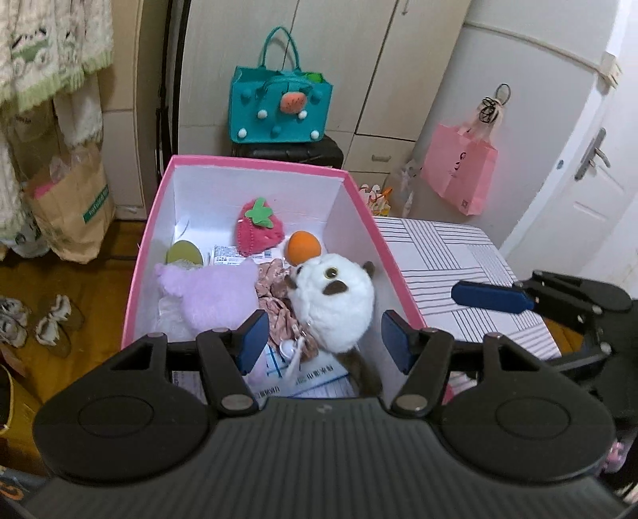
What is the depth value of the point at column 186, row 137 in m? Reply in plain English. The range from the camera to the point at column 186, row 137 is 0.885m.
What's the distance from my viewpoint to the pink box seen at column 151, row 250 in m? Reply in plain English. Along the camera's viewing axis, the pink box seen at column 151, row 250 is 0.204m out.
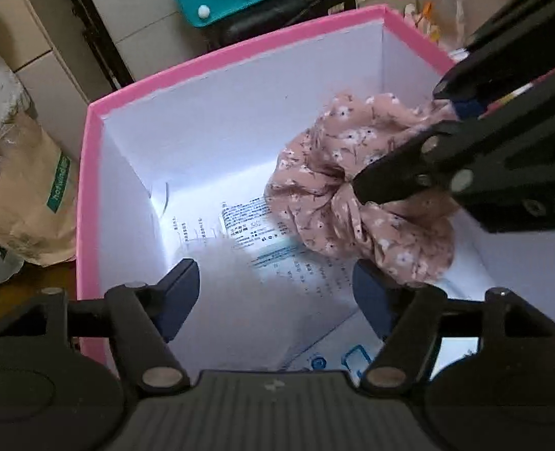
What is the depth value of the pink-rimmed white cardboard box seen at column 217, row 58 in m? Reply in plain English. The range from the camera to the pink-rimmed white cardboard box seen at column 217, row 58 is 0.207m.
What's the distance from my viewpoint to the point at column 314, row 108 in m? Reply in plain English. Along the camera's viewing axis, the point at column 314, row 108 is 0.257m out.
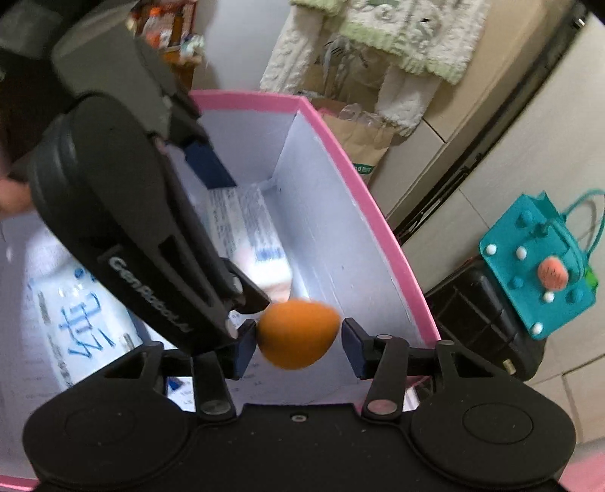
What is the depth value of the orange egg-shaped sponge seen at column 298, row 333 in m? Reply in plain English. The range from the camera to the orange egg-shaped sponge seen at column 298, row 333 is 0.143m.
What's the distance from my viewpoint to the point at column 211, row 129 in m? Reply in plain English. Along the camera's viewing axis, the point at column 211, row 129 is 0.180m out.
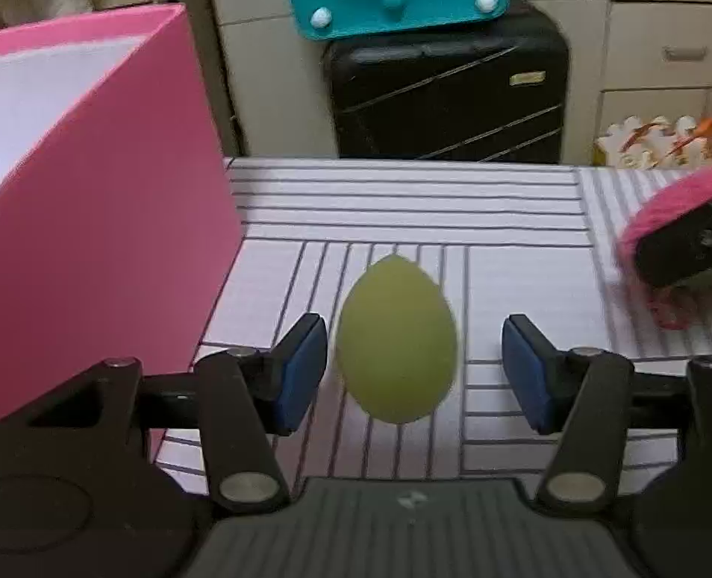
What is the depth value of the green egg-shaped soft toy seen at column 398, row 339 in m? Reply in plain English. The range from the camera to the green egg-shaped soft toy seen at column 398, row 339 is 0.154m.
What's the distance from my viewpoint to the point at column 495, row 170 in m? Reply in plain English. Along the camera's viewing axis, the point at column 495, row 170 is 0.260m out.
